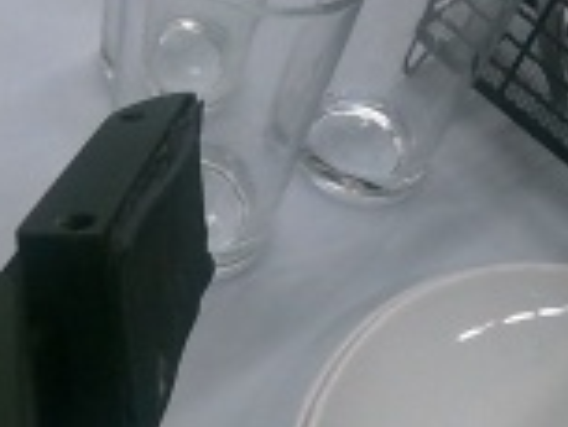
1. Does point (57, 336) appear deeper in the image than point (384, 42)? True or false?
False.
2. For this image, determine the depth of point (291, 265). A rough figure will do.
Approximately 28 centimeters.
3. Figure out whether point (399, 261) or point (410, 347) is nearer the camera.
Point (410, 347).
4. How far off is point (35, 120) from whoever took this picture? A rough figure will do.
Approximately 29 centimeters.
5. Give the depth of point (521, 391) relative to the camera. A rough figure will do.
Approximately 25 centimeters.
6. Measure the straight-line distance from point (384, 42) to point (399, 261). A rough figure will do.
Approximately 8 centimeters.
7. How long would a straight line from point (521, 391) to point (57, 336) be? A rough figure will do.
Approximately 20 centimeters.
